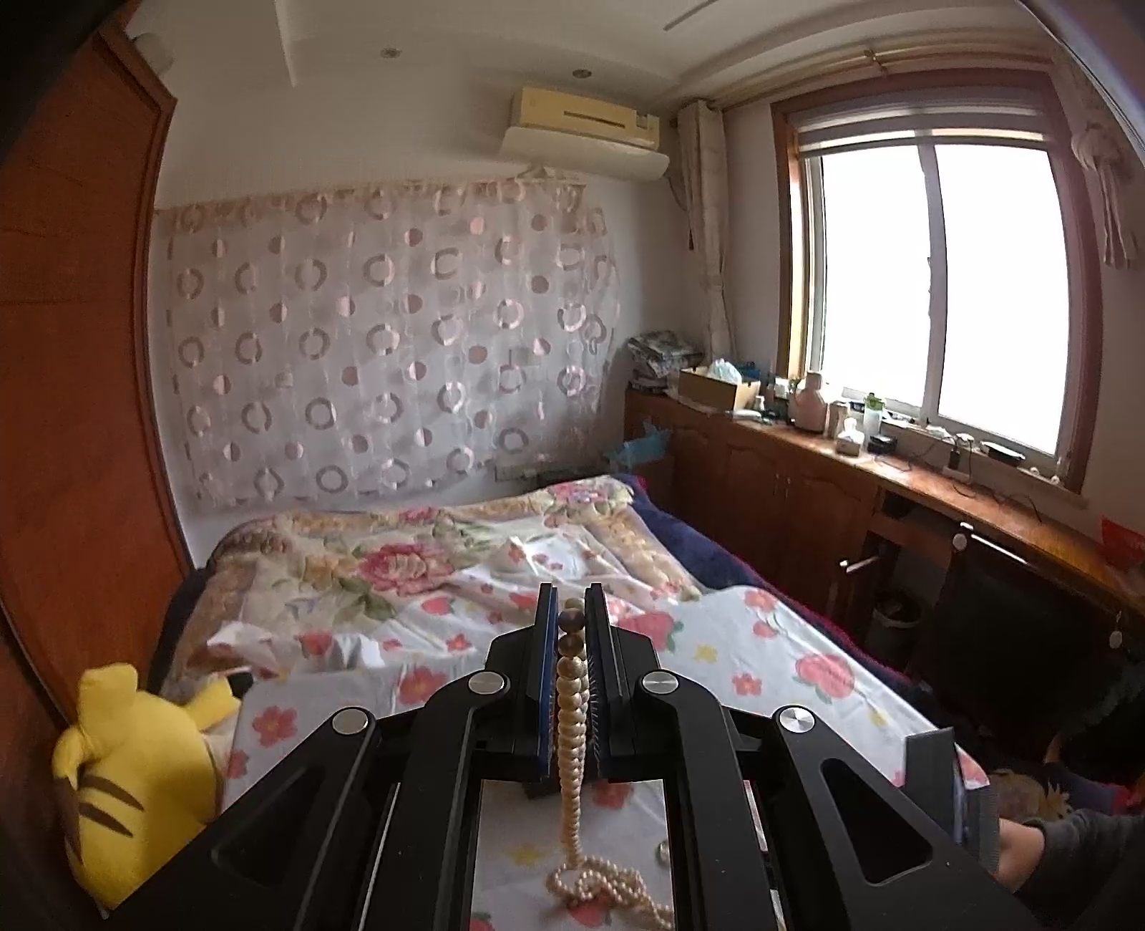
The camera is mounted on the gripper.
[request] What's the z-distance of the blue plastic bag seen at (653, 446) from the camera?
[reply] approx. 2.054 meters
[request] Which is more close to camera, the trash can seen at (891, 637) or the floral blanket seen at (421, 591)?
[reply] the floral blanket
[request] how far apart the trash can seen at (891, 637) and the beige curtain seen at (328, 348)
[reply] approx. 2.566 meters
